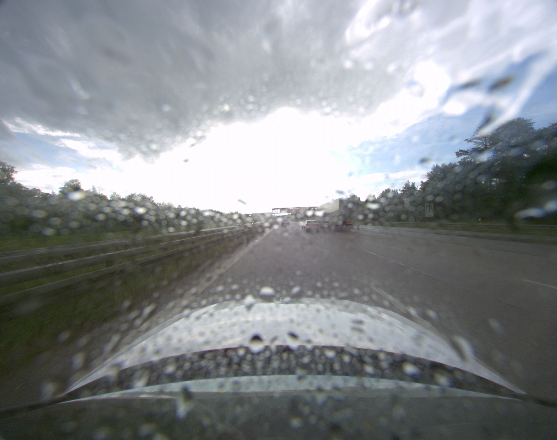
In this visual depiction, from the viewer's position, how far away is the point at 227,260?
8040 millimetres

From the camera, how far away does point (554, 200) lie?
23.2 m

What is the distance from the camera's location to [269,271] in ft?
20.6

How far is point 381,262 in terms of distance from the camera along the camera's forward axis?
23.8ft

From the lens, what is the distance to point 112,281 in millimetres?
3756

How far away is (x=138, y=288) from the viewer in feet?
14.2

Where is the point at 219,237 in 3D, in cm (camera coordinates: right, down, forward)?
(-340, 102, 1124)

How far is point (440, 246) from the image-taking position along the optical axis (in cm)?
1078

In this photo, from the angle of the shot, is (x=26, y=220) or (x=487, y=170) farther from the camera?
(x=26, y=220)

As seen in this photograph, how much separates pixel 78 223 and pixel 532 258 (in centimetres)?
6797

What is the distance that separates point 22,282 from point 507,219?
151ft

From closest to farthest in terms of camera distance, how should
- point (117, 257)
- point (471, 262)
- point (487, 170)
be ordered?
point (117, 257) < point (471, 262) < point (487, 170)

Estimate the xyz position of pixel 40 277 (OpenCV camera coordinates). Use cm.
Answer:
(-349, 84, 301)

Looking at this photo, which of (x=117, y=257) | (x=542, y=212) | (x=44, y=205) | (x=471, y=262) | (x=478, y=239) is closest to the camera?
(x=117, y=257)

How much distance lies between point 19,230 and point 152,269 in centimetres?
6234

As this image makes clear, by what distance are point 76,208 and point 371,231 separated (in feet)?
219

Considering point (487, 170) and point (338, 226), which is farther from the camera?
point (487, 170)

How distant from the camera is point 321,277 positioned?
5.59 metres

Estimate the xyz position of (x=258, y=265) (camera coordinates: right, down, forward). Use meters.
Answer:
(-0.82, 1.62, 7.31)

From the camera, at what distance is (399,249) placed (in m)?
10.2

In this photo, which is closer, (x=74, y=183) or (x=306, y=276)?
(x=306, y=276)

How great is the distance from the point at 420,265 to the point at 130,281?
8.06 meters

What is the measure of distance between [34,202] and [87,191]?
2500cm
